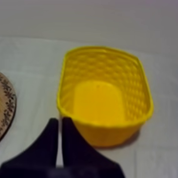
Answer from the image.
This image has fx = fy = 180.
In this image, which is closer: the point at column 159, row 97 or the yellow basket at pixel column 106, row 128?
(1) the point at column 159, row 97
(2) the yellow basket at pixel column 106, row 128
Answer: 2
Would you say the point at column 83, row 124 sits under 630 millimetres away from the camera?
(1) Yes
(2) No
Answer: 1
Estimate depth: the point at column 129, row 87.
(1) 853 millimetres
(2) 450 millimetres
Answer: 2
